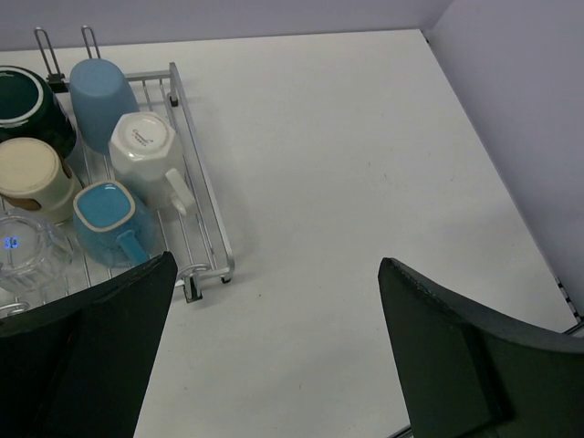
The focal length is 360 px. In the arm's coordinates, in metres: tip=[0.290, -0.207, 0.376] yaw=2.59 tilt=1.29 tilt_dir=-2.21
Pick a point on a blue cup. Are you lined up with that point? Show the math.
Blue cup: at (102, 95)
Going straight down, the gripper lands at: (202, 335)
Offset right in the image ≈ -0.142 m
Offset up in the image ≈ 0.226 m
Image right, in the arm's axes = (cos(yaw), sin(yaw)) = (cos(2.59), sin(2.59)) = (-0.852, 0.524)
Image up, in the arm's axes = (-sin(yaw), cos(yaw)) = (-0.524, -0.852)
Move = offset right · image right + offset up · image up = -0.142 · (-0.852, 0.524) + 0.226 · (-0.524, -0.852) = (0.003, -0.267) m
Goal = tip + move = (0.290, -0.207) + (0.003, -0.267) = (0.293, -0.474) m
Length of the move = √(0.003² + (-0.267)²) = 0.267 m
Lined up (within 0.02 m)? 0.267 ≥ 0.02, so no
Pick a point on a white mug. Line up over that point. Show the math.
White mug: at (144, 145)
Going straight down, the gripper lands at: (202, 335)
Offset right in the image ≈ -0.091 m
Offset up in the image ≈ 0.168 m
Image right, in the arm's axes = (cos(yaw), sin(yaw)) = (cos(2.59), sin(2.59)) = (-0.852, 0.524)
Image up, in the arm's axes = (-sin(yaw), cos(yaw)) = (-0.524, -0.852)
Move = offset right · image right + offset up · image up = -0.091 · (-0.852, 0.524) + 0.168 · (-0.524, -0.852) = (-0.011, -0.191) m
Goal = tip + move = (0.290, -0.207) + (-0.011, -0.191) = (0.279, -0.398) m
Length of the move = √((-0.011)² + (-0.191)²) = 0.191 m
Lined up before moving (within 0.02 m)? 0.191 ≥ 0.02, so no
